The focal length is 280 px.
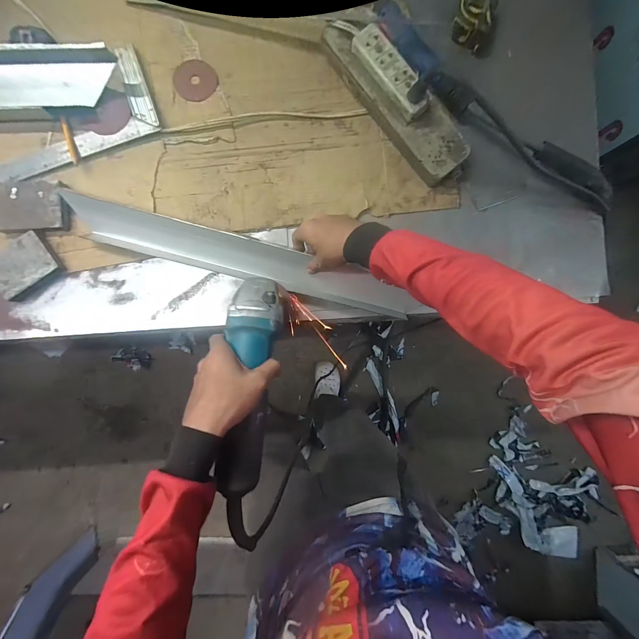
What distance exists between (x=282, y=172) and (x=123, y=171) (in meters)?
0.261

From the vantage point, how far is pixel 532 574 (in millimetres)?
1219

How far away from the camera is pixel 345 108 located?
1.604 feet

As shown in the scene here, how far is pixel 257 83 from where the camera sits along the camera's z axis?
488 millimetres

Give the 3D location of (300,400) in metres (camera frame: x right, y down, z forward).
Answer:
(-0.083, 0.352, 1.238)

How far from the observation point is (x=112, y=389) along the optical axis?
1.244 m

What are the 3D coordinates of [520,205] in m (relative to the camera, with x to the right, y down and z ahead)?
(0.348, -0.198, 0.493)

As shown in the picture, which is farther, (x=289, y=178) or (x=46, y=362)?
(x=46, y=362)

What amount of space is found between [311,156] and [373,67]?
15.1 cm

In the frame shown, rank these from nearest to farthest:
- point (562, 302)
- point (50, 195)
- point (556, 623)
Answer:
point (562, 302) → point (50, 195) → point (556, 623)

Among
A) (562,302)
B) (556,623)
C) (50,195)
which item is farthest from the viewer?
(556,623)

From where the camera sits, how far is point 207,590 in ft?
3.616

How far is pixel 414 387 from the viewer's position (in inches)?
50.40

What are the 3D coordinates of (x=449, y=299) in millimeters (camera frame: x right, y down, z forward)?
(123, -19, 270)

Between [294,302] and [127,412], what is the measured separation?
1240 millimetres

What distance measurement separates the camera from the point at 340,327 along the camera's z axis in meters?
1.273

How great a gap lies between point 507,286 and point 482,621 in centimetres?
24.0

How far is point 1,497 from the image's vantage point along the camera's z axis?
122.7 cm

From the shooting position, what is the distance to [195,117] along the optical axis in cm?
47.4

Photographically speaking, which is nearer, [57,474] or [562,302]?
[562,302]

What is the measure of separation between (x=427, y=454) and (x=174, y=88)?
1465 mm

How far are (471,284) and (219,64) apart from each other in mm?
553

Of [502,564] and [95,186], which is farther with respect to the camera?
[502,564]
